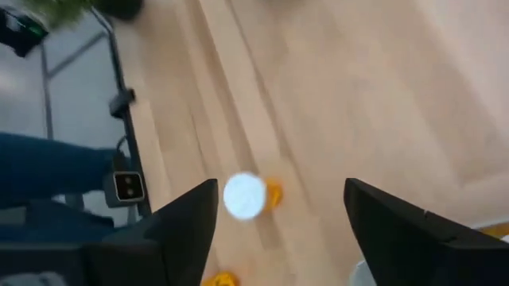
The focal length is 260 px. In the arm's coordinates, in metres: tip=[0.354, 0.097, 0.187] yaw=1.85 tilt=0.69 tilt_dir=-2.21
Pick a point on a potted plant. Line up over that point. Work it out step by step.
Potted plant: pixel (60, 12)
Going straight down, the gripper lands at: (344, 188)
Gap right in the image ≈ -0.335 m
Gap up in the image ≈ 0.235 m
Image right, in the arm's axes = (cos(yaw), sin(yaw)) = (cos(1.85), sin(1.85)) = (-0.276, 0.961)
Image up, in the arm's axes = (-sin(yaw), cos(yaw)) = (-0.961, -0.276)
Move = gap right · image right + gap up · image up = -0.335 · (-0.276, 0.961) + 0.235 · (-0.961, -0.276) = (-0.133, -0.387) m
New position = tip + move = (0.354, 0.097) + (-0.133, -0.387) = (0.221, -0.290) m
Distance to move = √((-0.133)² + (-0.387)²) = 0.409 m
Lined up before moving (within 0.02 m)? 0.409 ≥ 0.02, so no
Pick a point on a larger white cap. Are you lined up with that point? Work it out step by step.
Larger white cap: pixel (244, 195)
Going straight down, the gripper lands at: (344, 188)
Gap right in the image ≈ -0.085 m
Gap up in the image ≈ -0.007 m
Image right, in the arm's axes = (cos(yaw), sin(yaw)) = (cos(1.85), sin(1.85)) = (-0.276, 0.961)
Image up, in the arm's axes = (-sin(yaw), cos(yaw)) = (-0.961, -0.276)
Move = gap right · image right + gap up · image up = -0.085 · (-0.276, 0.961) + (-0.007) · (-0.961, -0.276) = (0.030, -0.080) m
New position = tip + move = (0.354, 0.097) + (0.030, -0.080) = (0.384, 0.017) m
Distance to move = √(0.030² + (-0.080)²) = 0.085 m
Lined up (within 0.02 m)? 0.085 ≥ 0.02, so no
